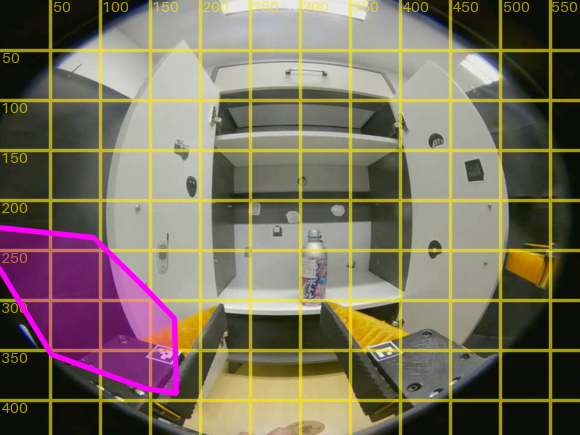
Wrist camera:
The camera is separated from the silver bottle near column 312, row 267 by 39.8 cm.
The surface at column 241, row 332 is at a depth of 48.5 cm.
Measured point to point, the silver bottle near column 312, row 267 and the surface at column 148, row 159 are 36.9 cm apart.
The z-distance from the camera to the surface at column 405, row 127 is 37.3 cm.
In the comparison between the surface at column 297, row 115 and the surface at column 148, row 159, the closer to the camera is the surface at column 148, row 159.
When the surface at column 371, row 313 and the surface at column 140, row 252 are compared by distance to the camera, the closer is the surface at column 140, row 252.
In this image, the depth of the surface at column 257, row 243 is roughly 63.4 cm.
